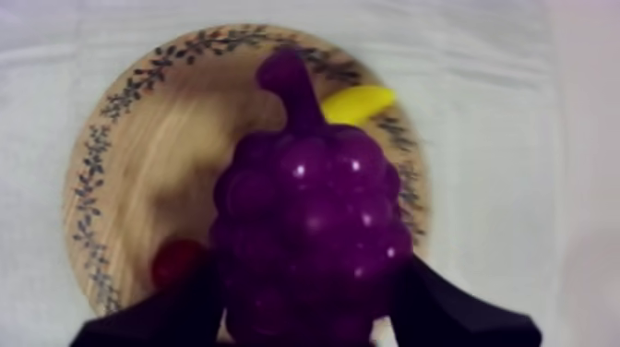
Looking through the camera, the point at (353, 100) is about 0.278 m away.
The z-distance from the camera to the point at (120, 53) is 0.257 m.
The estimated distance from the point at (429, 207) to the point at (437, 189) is 0.026 m.
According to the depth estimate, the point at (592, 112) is 0.377 m from the camera.
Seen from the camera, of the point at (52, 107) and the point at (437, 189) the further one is the point at (437, 189).
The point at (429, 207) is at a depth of 0.330 m.
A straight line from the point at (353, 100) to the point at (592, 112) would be 0.357 m long.
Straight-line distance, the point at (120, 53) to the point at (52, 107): 0.077 m.
